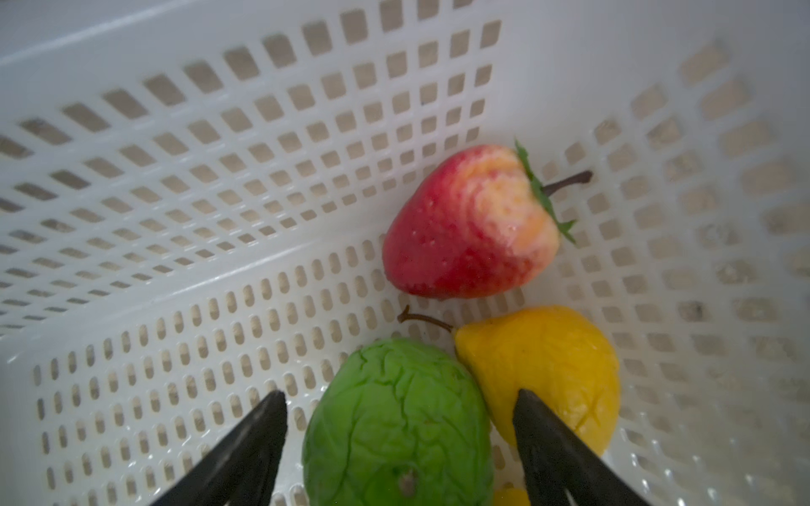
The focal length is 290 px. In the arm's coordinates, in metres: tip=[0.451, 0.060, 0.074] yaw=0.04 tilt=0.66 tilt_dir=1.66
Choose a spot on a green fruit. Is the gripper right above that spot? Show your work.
Green fruit: pixel (395, 425)
Going straight down, the gripper lands at: (397, 412)
Error right in the image: about 0.000 m
Error up in the image: about -0.001 m
Image right, in the arm's axes = (cos(yaw), sin(yaw)) = (cos(0.04), sin(0.04)) = (0.999, 0.040)
Image up, in the arm's axes = (-sin(yaw), cos(yaw)) = (-0.040, 0.999)
Move = error right * image right + error up * image up = 0.000 * (0.999, 0.040) + (-0.001) * (-0.040, 0.999) = (0.000, -0.001) m
Target = tip + move = (0.451, 0.060) + (0.000, -0.001) = (0.451, 0.059) m
Distance to move = sqrt(0.000^2 + (-0.001)^2) = 0.001 m
Lined up (within 0.02 m)? 0.001 < 0.02, so yes
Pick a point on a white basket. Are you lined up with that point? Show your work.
White basket: pixel (220, 153)
Going straight down, the gripper lands at: (397, 412)
Error right in the image: about -0.055 m
Error up in the image: about 0.077 m
Image right, in the arm's axes = (cos(yaw), sin(yaw)) = (cos(0.04), sin(0.04)) = (0.999, 0.040)
Image up, in the arm's axes = (-sin(yaw), cos(yaw)) = (-0.040, 0.999)
Move = error right * image right + error up * image up = -0.055 * (0.999, 0.040) + 0.077 * (-0.040, 0.999) = (-0.058, 0.075) m
Target = tip + move = (0.451, 0.060) + (-0.058, 0.075) = (0.393, 0.135) m
Distance to move = sqrt((-0.058)^2 + 0.075^2) = 0.095 m
Lined up (within 0.02 m)? 0.095 >= 0.02, so no
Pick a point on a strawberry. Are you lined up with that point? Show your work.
Strawberry: pixel (468, 228)
Going straight down, the gripper lands at: (397, 412)
Error right in the image: about 0.026 m
Error up in the image: about 0.058 m
Image right, in the arm's axes = (cos(yaw), sin(yaw)) = (cos(0.04), sin(0.04)) = (0.999, 0.040)
Image up, in the arm's axes = (-sin(yaw), cos(yaw)) = (-0.040, 0.999)
Move = error right * image right + error up * image up = 0.026 * (0.999, 0.040) + 0.058 * (-0.040, 0.999) = (0.024, 0.059) m
Target = tip + move = (0.451, 0.060) + (0.024, 0.059) = (0.475, 0.119) m
Distance to move = sqrt(0.024^2 + 0.059^2) = 0.064 m
Lined up (within 0.02 m)? 0.064 >= 0.02, so no
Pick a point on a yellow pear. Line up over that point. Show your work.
Yellow pear: pixel (543, 364)
Going straight down, the gripper lands at: (397, 412)
Error right in the image: about 0.051 m
Error up in the image: about 0.014 m
Image right, in the arm's axes = (cos(yaw), sin(yaw)) = (cos(0.04), sin(0.04)) = (0.999, 0.040)
Image up, in the arm's axes = (-sin(yaw), cos(yaw)) = (-0.040, 0.999)
Move = error right * image right + error up * image up = 0.051 * (0.999, 0.040) + 0.014 * (-0.040, 0.999) = (0.050, 0.016) m
Target = tip + move = (0.451, 0.060) + (0.050, 0.016) = (0.501, 0.076) m
Distance to move = sqrt(0.050^2 + 0.016^2) = 0.052 m
Lined up to begin with (within 0.02 m)? 0.052 >= 0.02, so no
